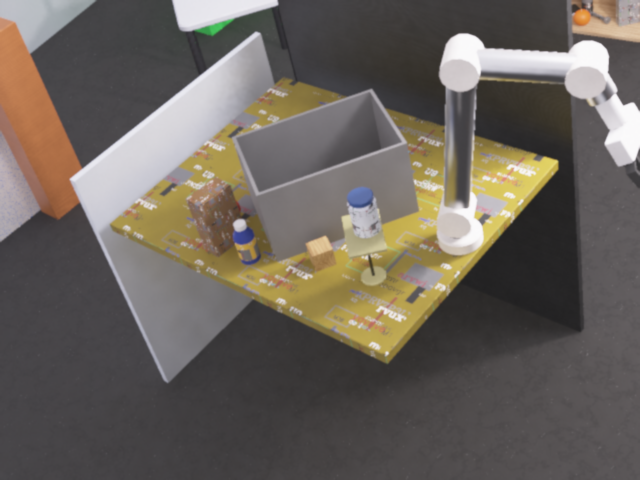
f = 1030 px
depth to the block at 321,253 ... 2.47 metres
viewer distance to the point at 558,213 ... 2.85 metres
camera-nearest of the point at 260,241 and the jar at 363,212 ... The jar at 363,212
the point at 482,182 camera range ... 2.62 metres
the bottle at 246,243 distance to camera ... 2.52 metres
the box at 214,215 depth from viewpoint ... 2.55 metres
